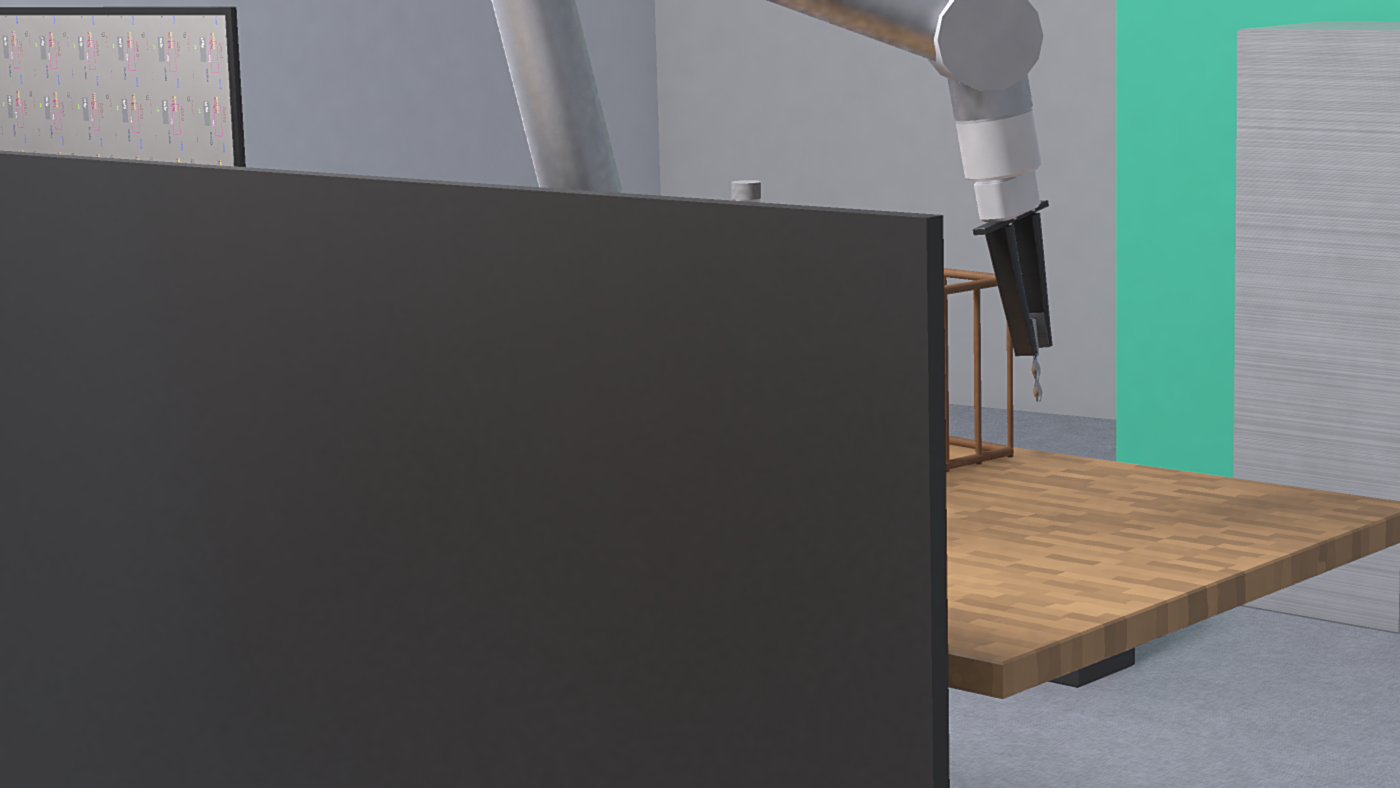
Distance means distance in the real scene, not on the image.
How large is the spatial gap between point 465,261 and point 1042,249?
21.41 inches

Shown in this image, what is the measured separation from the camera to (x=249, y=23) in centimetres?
559.9

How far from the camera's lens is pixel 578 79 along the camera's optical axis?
90.73 inches

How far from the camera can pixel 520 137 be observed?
6368 millimetres

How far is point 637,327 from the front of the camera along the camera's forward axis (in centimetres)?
207.9

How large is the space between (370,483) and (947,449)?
656 millimetres

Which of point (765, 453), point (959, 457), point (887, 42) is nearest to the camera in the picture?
point (765, 453)

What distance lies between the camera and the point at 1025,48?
7.539ft

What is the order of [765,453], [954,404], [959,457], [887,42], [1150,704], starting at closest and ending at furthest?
[765,453], [887,42], [959,457], [1150,704], [954,404]

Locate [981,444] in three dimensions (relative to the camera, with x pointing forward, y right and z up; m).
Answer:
(2.730, 0.292, -0.052)

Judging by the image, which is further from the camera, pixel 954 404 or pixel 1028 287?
pixel 954 404

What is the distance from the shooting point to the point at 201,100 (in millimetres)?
2754

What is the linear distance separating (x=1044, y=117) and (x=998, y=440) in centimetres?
78.8

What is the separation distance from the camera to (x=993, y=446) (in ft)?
9.111

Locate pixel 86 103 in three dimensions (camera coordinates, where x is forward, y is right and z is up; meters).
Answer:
(2.872, -0.670, 0.317)

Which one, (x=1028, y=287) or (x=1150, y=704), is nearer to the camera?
(x=1028, y=287)

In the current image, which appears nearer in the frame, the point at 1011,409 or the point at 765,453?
the point at 765,453

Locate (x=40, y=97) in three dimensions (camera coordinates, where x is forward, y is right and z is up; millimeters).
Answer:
(2920, -733, 329)

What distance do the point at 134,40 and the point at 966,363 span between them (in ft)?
12.529

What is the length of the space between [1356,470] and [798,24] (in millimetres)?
2578

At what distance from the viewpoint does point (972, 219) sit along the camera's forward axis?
6.326 meters

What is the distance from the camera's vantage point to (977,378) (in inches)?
106.92

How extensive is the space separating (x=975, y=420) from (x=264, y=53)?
3.251m
